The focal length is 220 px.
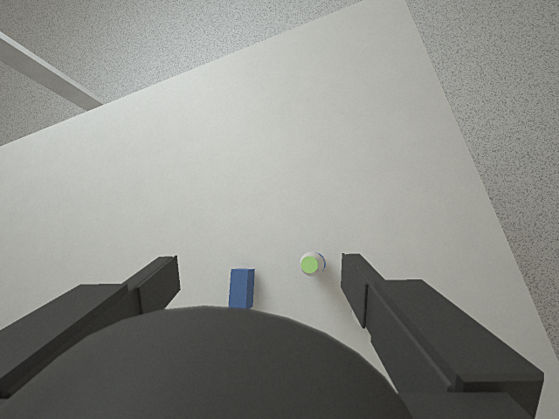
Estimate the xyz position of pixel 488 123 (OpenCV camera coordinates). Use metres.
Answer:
(1.057, -0.435, 1.096)

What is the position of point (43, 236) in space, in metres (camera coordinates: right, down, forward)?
(-0.818, 0.092, 0.751)

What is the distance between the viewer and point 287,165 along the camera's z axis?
0.57m

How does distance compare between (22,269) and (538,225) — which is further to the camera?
(538,225)

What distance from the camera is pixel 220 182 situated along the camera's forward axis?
0.61 metres

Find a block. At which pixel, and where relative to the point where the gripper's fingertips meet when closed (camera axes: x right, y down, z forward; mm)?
[241,288], offset (-74, 140, 356)

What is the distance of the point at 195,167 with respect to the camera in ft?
2.11

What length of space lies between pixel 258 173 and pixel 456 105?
1237mm

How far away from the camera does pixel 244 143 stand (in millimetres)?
616

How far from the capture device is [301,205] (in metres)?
0.54

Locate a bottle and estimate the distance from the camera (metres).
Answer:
[312,264], 0.387 metres

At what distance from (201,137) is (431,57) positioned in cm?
141.4

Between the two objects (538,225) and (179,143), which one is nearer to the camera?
(179,143)

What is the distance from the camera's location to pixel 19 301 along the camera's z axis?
0.71 m

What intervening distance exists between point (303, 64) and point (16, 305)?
119.3cm

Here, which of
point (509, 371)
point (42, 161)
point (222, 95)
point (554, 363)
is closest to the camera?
point (509, 371)

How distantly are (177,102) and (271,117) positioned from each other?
344 mm

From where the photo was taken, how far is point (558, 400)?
355mm

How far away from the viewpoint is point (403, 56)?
1.798 feet
